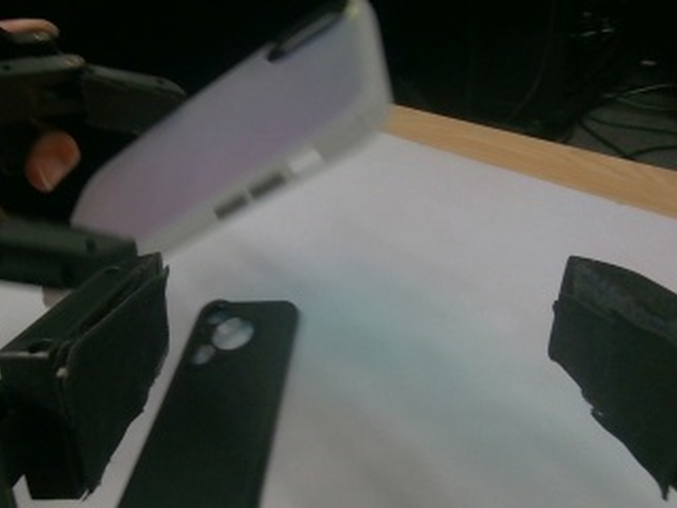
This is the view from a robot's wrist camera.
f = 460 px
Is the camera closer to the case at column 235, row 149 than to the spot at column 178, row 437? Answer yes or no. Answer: yes
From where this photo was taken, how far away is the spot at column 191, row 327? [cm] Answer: about 34.7 cm
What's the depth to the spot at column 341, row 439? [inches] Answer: about 10.2 in
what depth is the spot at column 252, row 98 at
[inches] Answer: about 5.6 in
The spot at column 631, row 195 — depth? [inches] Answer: about 16.2 in
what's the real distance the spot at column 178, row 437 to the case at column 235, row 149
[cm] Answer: about 20.1 cm
